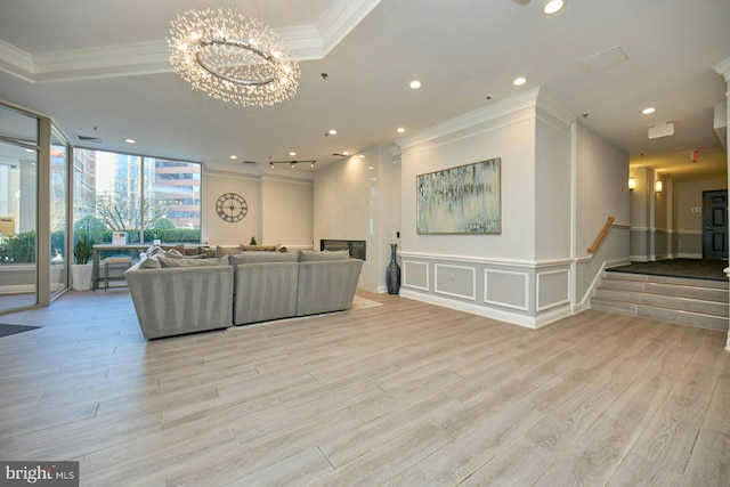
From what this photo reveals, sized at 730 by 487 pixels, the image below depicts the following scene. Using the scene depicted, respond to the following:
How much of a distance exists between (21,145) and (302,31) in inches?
182

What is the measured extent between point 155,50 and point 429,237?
448cm

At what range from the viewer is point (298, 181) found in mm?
8789

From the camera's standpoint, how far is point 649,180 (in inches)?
284

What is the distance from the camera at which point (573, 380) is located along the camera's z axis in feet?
7.86

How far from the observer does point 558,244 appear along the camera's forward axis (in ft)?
13.9

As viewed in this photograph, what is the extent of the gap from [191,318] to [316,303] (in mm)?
1552

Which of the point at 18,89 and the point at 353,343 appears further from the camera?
the point at 18,89

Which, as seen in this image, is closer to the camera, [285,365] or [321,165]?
[285,365]

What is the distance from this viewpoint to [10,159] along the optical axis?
14.1 ft

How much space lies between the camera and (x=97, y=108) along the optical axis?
4410 millimetres

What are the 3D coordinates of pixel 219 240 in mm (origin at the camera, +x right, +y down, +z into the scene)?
(-3919, -92, 8039)

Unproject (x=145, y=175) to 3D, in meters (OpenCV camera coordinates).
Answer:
(-5.23, -1.63, 7.10)

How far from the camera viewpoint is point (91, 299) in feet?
17.2

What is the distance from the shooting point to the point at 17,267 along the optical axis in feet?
14.5

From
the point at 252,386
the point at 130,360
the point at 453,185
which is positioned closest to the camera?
the point at 252,386

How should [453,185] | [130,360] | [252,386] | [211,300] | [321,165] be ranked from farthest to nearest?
[321,165] > [453,185] > [211,300] > [130,360] > [252,386]

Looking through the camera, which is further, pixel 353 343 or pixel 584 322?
pixel 584 322

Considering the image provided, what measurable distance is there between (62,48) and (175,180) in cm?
435

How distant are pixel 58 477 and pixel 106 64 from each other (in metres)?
4.07

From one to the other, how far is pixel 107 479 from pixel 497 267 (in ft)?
13.9

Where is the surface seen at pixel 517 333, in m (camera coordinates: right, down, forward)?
(1.82, 1.08, 3.56)

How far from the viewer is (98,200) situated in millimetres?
6609
